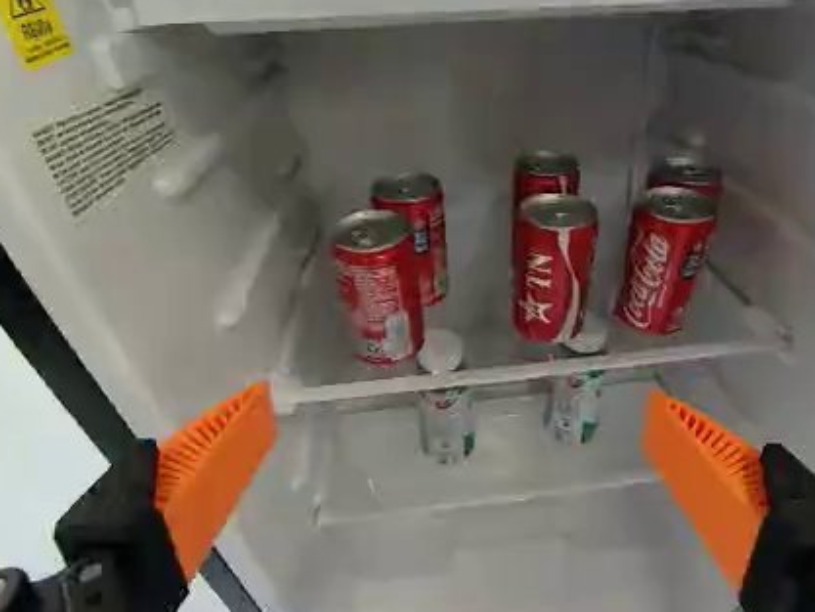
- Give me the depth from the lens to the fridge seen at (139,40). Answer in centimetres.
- The camera is 21.2 cm from the fridge seen at (139,40).
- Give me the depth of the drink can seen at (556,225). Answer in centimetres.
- The camera is 31.0 cm from the drink can seen at (556,225).
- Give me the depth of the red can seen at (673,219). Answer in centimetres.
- The camera is 31.5 cm from the red can seen at (673,219).
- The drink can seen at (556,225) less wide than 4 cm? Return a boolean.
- False
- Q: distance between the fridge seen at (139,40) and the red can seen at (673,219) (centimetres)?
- They're about 31.5 cm apart.
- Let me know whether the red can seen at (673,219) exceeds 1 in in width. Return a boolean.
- True
